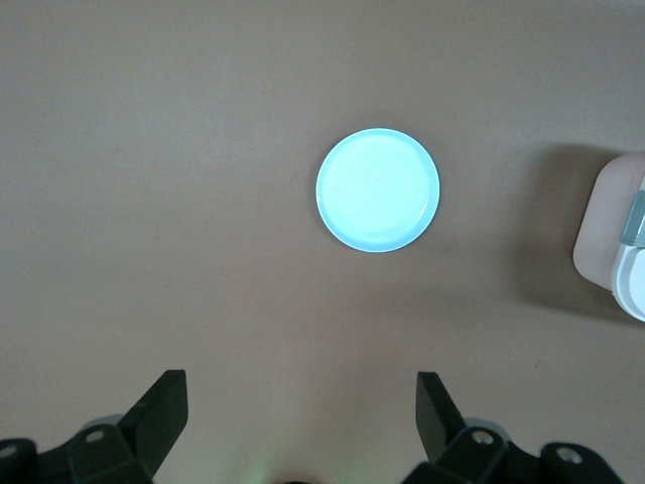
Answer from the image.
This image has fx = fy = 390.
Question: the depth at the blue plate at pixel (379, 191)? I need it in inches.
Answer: Roughly 23.7in.

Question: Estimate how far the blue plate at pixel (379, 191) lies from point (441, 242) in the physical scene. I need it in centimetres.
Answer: Straight line: 12.9cm.

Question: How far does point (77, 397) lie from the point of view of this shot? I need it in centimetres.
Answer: 68.3cm.

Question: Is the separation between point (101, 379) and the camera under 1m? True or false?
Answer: True.

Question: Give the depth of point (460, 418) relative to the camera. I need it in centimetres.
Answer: Maybe 11.8cm.

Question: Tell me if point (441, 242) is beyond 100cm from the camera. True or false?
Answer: False.

